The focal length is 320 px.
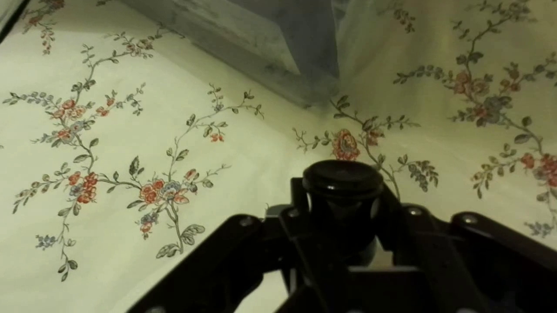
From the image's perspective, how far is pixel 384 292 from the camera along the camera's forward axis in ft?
0.288

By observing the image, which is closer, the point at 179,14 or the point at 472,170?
the point at 472,170

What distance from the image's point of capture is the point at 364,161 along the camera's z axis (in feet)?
0.770

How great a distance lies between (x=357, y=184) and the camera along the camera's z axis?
138mm

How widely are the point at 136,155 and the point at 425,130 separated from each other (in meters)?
0.222

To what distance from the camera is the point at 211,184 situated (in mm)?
236

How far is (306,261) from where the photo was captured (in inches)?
3.59

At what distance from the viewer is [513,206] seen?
8.26 inches

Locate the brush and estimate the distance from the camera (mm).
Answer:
(343, 178), 142 mm

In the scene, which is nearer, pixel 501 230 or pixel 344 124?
pixel 501 230

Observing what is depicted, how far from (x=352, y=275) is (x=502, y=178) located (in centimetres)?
18.8

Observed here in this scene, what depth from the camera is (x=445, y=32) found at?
0.275 m

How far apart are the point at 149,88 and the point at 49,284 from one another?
0.162m

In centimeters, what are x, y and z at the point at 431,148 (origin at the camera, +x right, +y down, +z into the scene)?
(11.0, -0.8, 23.3)

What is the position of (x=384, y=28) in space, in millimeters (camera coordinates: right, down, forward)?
(93, -117, 285)

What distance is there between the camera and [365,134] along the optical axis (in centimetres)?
24.5

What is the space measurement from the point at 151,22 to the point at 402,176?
0.270 meters
